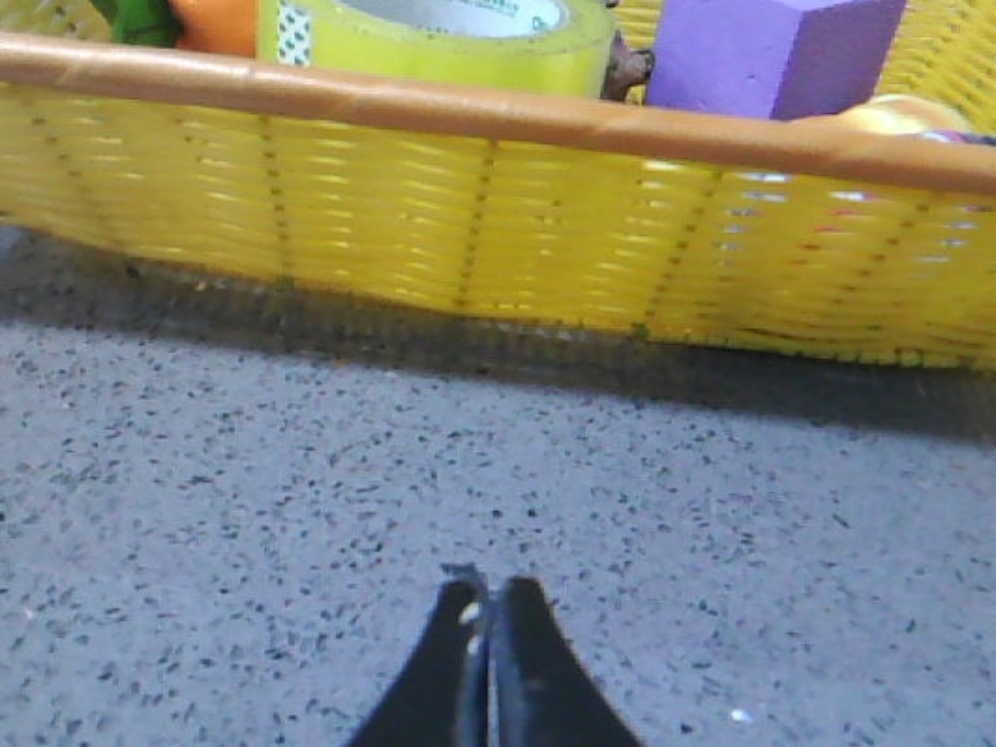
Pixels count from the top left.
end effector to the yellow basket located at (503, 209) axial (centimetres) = 9.8
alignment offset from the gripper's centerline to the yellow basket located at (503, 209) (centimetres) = right: 0.3 and up: 3.9
